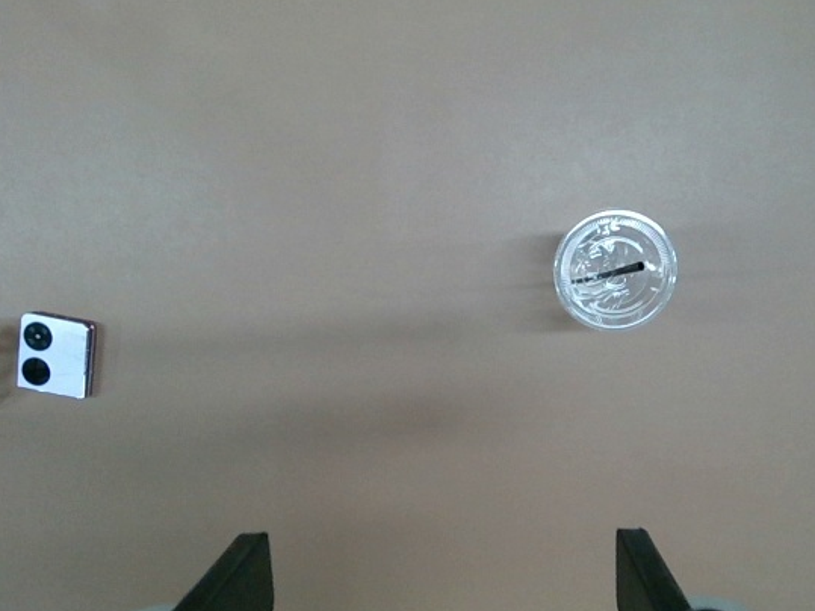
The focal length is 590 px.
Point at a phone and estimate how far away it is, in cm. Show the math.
Location: (58, 356)
Opposite edges: (16, 351), (93, 358)
Span in pixels = √((93 − 16)² + (358 − 351)²) = 77 px
True span ≈ 8.3 cm
Distance = focal length × true span ÷ span in pixels = 590 × 8.3 ÷ 77 = 63.6 cm
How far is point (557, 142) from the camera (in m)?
0.587
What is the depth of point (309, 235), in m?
0.613
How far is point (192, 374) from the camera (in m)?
0.643
